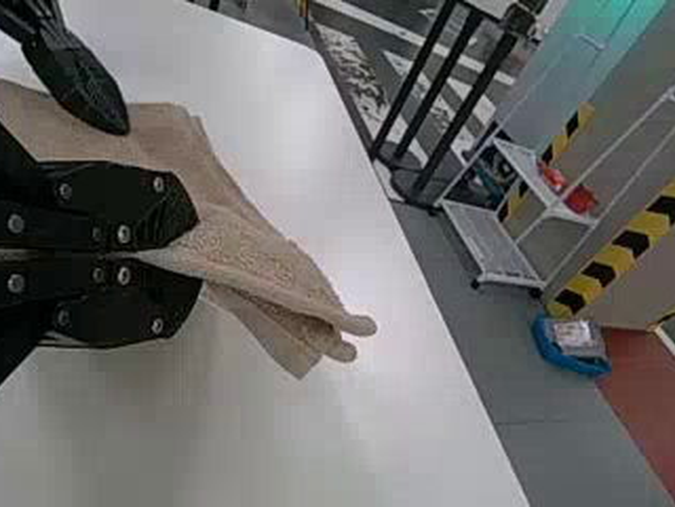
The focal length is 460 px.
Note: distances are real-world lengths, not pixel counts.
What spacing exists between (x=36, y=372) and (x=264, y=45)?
2.181 ft

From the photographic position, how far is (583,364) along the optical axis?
1.824 m

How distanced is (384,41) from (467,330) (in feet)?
12.205

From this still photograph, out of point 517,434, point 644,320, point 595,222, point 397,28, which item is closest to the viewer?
point 517,434

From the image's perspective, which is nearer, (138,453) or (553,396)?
(138,453)

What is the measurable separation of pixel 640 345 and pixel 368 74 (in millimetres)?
2659

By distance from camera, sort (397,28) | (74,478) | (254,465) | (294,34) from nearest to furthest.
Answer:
(74,478)
(254,465)
(294,34)
(397,28)

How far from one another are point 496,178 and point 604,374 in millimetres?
1181

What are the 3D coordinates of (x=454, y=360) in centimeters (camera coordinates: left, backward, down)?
(-10.5, -40.7, 9.6)

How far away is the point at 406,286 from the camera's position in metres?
0.457

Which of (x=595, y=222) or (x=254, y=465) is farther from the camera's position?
(x=595, y=222)

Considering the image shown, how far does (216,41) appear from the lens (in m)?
0.699

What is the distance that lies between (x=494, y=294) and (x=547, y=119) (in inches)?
37.43

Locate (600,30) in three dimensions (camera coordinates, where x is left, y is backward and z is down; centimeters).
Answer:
(-120.9, -203.5, -102.5)

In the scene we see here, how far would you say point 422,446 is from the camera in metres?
0.329

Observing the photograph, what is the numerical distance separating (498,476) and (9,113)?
480 millimetres

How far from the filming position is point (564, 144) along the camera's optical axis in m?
2.210

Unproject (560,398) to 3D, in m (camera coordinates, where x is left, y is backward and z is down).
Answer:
(-0.869, -1.745, 0.565)

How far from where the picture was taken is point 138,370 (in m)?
0.288

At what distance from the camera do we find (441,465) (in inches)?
12.72

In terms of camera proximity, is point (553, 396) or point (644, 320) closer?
point (553, 396)

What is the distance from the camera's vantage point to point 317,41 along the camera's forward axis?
12.164 feet

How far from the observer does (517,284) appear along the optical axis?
86.62 inches
